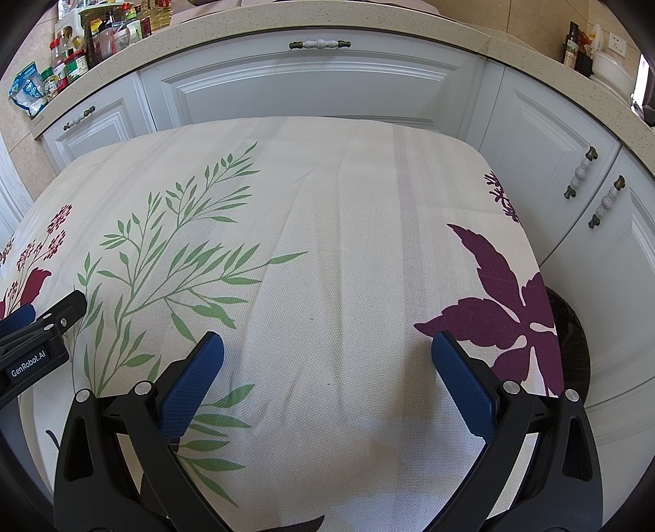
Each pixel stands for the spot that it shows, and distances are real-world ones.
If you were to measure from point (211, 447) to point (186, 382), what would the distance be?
0.039 meters

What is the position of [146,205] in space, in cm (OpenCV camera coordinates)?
(-15.6, -4.9, 17.1)

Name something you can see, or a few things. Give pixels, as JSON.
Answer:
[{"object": "dark round bin", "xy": [571, 343]}]

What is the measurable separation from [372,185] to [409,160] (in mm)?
58

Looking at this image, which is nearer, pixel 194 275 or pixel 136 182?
pixel 194 275

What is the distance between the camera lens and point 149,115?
1.270 feet

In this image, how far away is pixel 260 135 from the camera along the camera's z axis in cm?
23.3

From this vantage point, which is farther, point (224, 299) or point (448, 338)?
point (224, 299)

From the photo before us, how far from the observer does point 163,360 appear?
101mm

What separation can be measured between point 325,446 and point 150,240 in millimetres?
168

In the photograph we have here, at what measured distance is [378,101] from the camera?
1.573 ft

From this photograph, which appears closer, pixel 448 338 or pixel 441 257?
pixel 448 338

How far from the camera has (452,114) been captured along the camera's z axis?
0.517 metres

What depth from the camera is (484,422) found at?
0.058m

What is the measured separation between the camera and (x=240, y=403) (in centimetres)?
9.3

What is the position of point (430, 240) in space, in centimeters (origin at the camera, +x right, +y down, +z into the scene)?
(6.2, -1.4, 14.7)

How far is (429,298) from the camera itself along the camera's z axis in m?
0.124

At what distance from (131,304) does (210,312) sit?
0.192 ft
